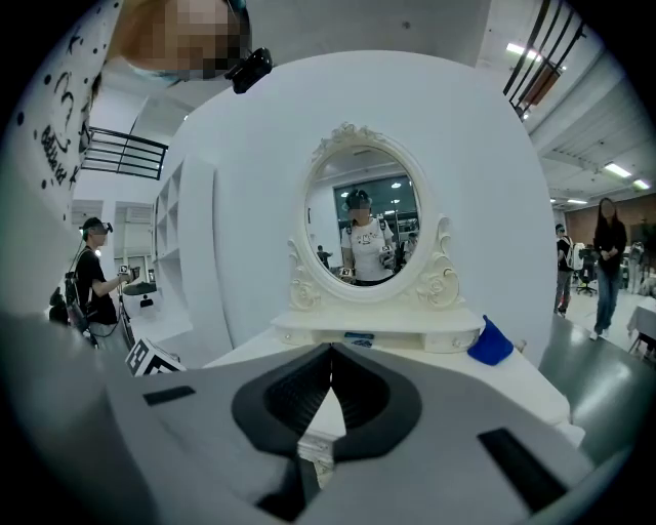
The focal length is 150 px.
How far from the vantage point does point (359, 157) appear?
543mm

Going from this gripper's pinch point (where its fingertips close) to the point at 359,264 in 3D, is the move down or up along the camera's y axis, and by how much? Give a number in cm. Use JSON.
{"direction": "up", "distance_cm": 6.0}

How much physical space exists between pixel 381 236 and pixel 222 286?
1048mm

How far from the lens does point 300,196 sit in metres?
0.631

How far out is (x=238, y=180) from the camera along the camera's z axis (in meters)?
0.817

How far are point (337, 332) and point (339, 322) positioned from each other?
10.4 cm

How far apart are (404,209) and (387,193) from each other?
0.287 feet

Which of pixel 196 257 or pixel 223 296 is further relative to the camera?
pixel 223 296

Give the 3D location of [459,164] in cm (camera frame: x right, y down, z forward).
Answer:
(47.0, -36.8, 40.4)

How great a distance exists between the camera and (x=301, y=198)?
631 mm

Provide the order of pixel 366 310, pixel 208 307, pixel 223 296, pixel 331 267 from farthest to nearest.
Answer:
pixel 223 296 → pixel 208 307 → pixel 331 267 → pixel 366 310

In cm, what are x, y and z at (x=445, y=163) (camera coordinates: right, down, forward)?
(41.5, -36.9, 42.1)

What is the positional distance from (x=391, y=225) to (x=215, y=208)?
114.6 cm

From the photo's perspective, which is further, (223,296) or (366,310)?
(223,296)

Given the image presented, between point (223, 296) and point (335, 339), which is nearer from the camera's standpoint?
point (335, 339)

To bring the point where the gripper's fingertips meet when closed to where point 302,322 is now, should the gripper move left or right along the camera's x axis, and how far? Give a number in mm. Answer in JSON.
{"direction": "left", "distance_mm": 94}

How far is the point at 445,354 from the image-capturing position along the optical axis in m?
0.363

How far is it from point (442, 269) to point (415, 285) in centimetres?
10.7

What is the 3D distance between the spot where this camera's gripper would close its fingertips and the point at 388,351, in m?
0.451

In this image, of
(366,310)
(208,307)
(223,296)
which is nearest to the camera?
(366,310)

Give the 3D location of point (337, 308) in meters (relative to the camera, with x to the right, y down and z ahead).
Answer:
(0.030, 0.168, 0.602)

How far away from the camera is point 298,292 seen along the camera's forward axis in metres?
0.659

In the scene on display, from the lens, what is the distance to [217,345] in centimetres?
87.4

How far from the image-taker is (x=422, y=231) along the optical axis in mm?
481

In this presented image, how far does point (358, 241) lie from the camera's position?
1.929 ft

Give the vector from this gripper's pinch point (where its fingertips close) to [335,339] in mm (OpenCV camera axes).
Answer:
(28, 231, 454)

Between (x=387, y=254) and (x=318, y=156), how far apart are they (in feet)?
1.612
